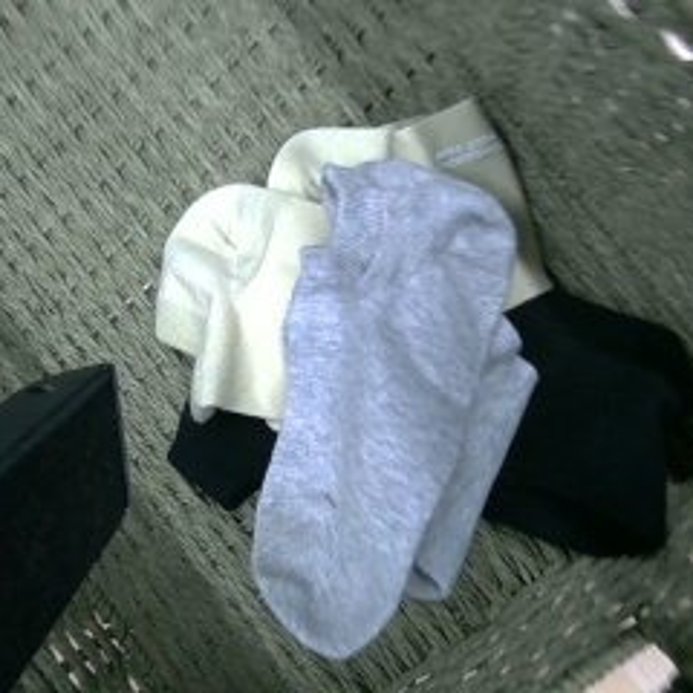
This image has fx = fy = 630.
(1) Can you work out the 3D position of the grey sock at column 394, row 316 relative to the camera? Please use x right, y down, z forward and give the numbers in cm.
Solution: 0.6, -0.9, 18.8
